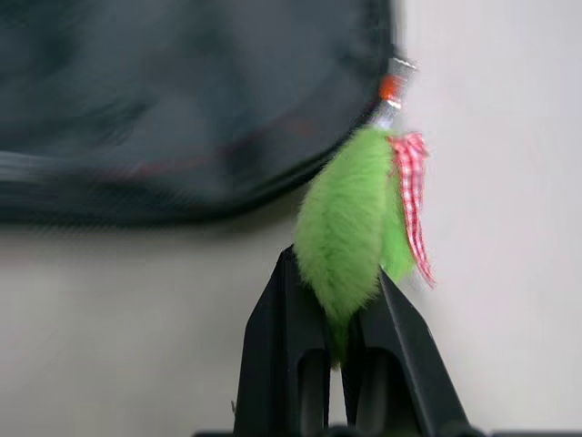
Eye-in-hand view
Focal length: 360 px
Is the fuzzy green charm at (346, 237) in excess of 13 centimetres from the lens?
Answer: no
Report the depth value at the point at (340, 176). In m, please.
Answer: around 0.073 metres
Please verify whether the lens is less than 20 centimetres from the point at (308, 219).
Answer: yes
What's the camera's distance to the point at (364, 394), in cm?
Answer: around 6.4 centimetres
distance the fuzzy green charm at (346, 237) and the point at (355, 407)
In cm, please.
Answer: around 3.2 centimetres
